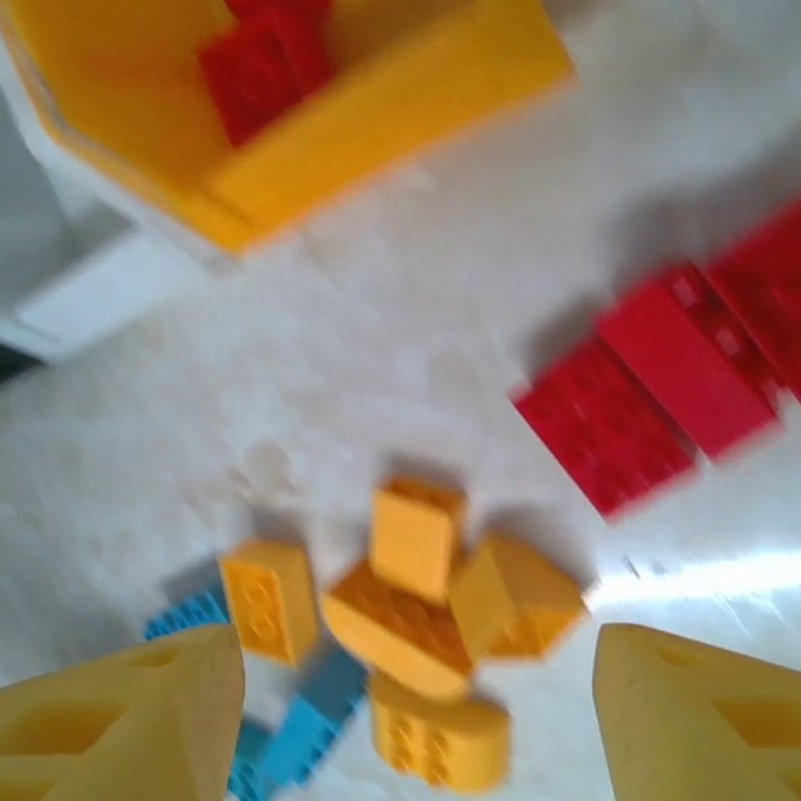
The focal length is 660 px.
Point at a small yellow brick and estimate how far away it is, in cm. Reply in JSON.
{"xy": [416, 543], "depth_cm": 23.8}
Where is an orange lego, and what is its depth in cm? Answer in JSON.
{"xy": [267, 576], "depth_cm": 27.7}
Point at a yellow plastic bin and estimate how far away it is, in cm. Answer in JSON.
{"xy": [110, 75], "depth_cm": 18.4}
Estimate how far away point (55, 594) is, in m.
0.410
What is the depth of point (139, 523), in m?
0.343
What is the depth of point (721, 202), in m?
0.173
